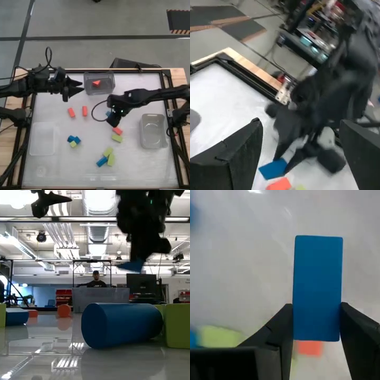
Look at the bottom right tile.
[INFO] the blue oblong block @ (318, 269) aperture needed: 3.0 centimetres
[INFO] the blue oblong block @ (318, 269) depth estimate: 10.5 centimetres
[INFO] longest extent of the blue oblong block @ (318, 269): 6.4 centimetres
